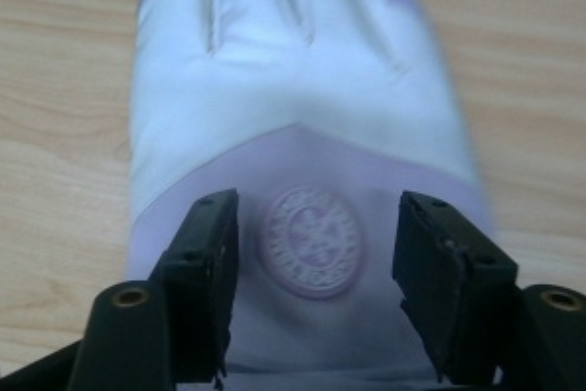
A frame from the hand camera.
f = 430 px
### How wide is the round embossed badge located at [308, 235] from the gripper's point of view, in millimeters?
25mm

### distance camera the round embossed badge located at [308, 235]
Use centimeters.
10cm

